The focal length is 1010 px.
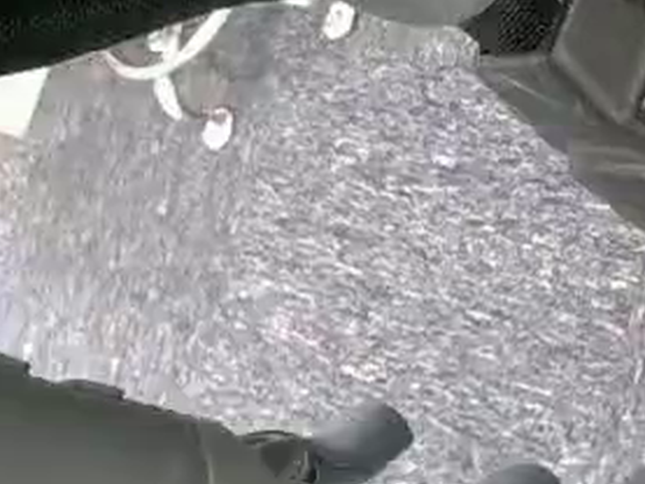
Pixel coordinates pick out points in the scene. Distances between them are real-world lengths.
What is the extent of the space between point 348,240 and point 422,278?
0.335 ft

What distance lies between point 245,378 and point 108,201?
0.341 m

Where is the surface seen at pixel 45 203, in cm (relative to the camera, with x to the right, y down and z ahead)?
(-34.6, -5.2, 139.3)

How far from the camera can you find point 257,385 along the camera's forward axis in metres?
1.057

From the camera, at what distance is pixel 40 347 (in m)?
1.344

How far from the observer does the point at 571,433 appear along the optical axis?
0.789 metres

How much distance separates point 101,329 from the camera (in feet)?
4.131

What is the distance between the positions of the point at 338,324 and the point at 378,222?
107 millimetres

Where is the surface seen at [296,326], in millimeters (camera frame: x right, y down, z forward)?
(-20, 84, 1029)

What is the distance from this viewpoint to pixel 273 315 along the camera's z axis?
3.453ft

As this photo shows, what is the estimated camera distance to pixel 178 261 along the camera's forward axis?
3.846 feet

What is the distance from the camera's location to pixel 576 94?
13.3cm

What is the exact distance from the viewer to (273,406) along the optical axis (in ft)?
3.400

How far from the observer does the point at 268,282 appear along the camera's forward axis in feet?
3.496

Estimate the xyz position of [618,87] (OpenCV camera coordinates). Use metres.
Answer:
(0.040, -0.021, 0.130)
